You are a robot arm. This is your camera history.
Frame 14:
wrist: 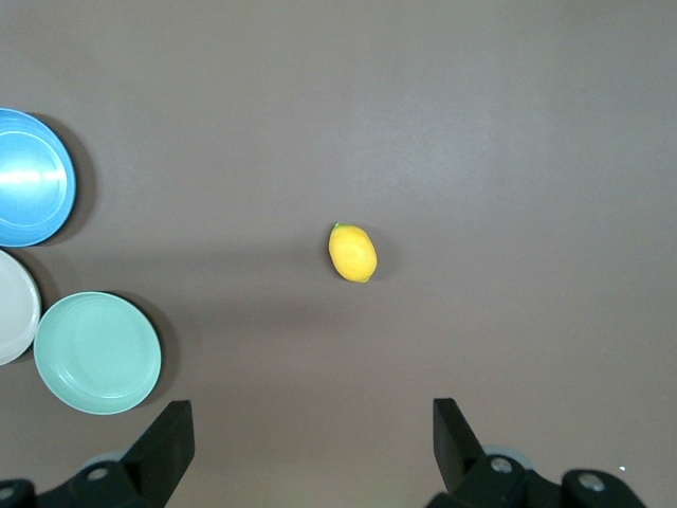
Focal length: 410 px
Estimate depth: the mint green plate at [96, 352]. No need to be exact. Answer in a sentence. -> That's 65 centimeters.
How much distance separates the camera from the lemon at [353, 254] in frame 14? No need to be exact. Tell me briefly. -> Approximately 55 centimeters.
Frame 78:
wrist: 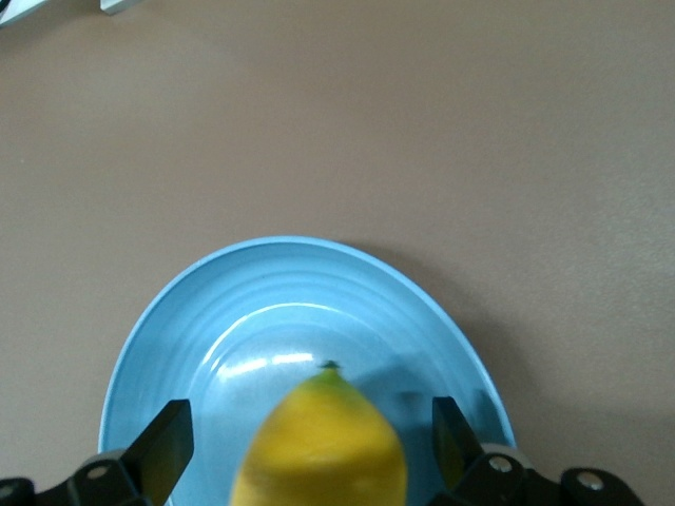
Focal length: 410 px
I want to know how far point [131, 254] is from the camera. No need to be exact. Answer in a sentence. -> The camera is 25 centimeters from point [131, 254].
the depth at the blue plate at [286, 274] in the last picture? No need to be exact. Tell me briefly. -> Depth: 19 centimeters.
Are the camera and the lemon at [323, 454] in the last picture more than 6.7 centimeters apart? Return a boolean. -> True
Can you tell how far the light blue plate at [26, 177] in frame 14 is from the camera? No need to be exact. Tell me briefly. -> 60 centimeters.
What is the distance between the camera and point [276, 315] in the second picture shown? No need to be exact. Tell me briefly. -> Looks like 19 centimeters.
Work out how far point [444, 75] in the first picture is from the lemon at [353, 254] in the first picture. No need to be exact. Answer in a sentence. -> That's roughly 28 centimeters.
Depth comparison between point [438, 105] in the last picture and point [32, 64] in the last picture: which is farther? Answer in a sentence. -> Point [32, 64] in the last picture is farther.
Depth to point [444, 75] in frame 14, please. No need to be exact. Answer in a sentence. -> That's 56 centimeters.
